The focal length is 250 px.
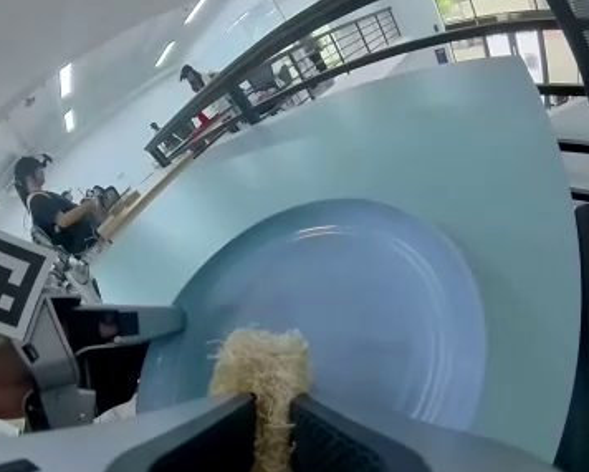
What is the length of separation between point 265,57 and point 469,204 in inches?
40.68

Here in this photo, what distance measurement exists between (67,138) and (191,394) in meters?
6.589

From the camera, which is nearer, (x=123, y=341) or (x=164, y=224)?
(x=123, y=341)

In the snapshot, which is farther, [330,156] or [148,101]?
[148,101]

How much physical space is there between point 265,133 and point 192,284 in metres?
0.605

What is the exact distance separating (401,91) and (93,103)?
6.309 m

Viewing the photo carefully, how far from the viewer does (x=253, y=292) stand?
227 mm

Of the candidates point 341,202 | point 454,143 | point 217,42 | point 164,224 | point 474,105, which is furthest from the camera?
point 217,42

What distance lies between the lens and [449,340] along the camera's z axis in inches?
4.60

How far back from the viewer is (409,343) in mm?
132

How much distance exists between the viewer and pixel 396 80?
53.3 centimetres

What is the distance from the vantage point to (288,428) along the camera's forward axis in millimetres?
87

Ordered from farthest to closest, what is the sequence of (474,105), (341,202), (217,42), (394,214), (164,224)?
1. (217,42)
2. (164,224)
3. (474,105)
4. (341,202)
5. (394,214)

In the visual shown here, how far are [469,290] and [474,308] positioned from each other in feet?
0.035

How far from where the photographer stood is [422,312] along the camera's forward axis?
0.140m

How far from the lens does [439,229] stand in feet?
0.616

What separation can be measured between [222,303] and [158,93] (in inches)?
261.07

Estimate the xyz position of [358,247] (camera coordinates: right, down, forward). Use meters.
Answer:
(0.051, 0.009, 0.197)

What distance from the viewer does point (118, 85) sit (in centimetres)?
429.2

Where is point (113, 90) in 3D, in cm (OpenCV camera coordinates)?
(-383.5, -332.6, 426.5)

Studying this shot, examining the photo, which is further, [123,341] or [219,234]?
[219,234]

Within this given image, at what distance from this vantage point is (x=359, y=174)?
30.8cm

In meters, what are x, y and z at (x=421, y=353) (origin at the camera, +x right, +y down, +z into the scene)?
(0.073, 0.064, 0.124)
